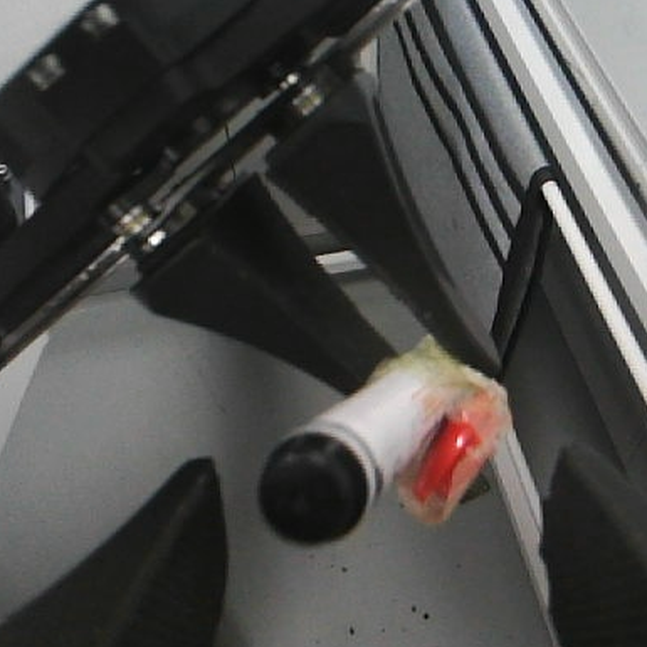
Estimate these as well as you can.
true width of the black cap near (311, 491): 15 millimeters
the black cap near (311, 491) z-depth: 111 millimeters
